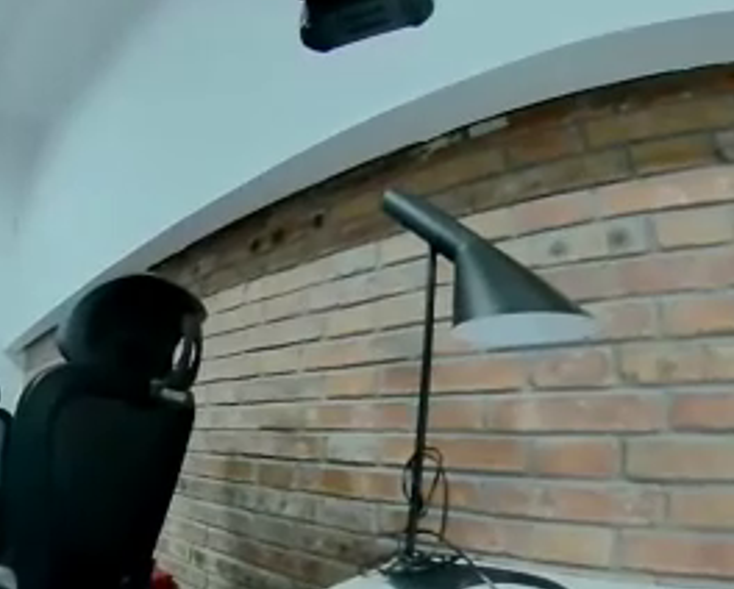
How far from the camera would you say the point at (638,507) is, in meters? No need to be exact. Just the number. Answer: 0.44
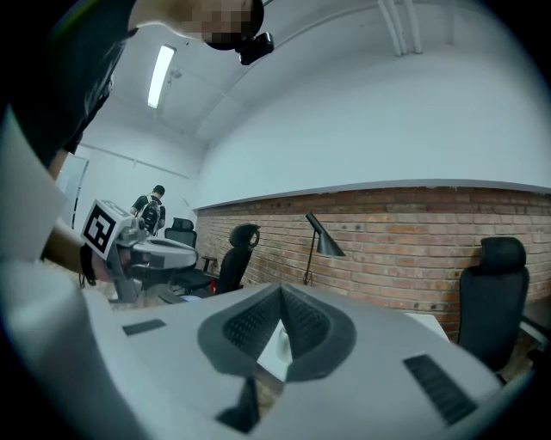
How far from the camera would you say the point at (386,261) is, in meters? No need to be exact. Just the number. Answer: 0.58
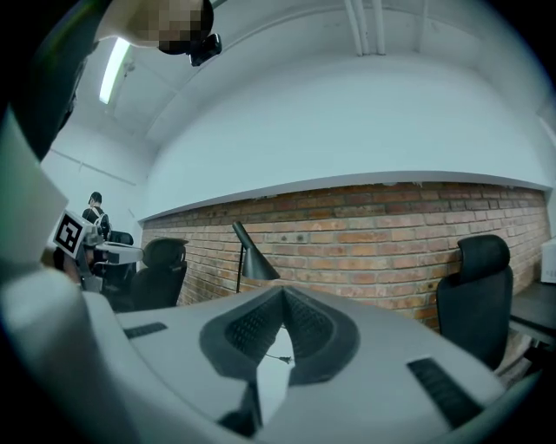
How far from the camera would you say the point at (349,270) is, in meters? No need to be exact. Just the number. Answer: 0.51
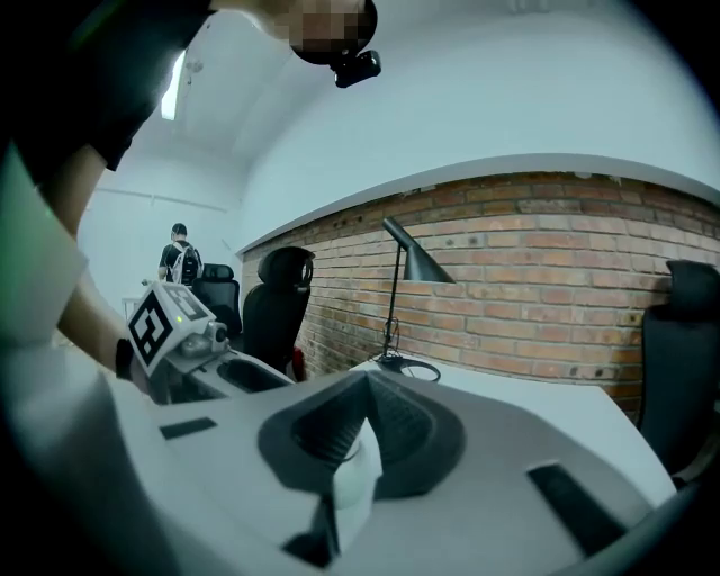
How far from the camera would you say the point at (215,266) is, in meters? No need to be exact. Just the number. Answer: 1.38
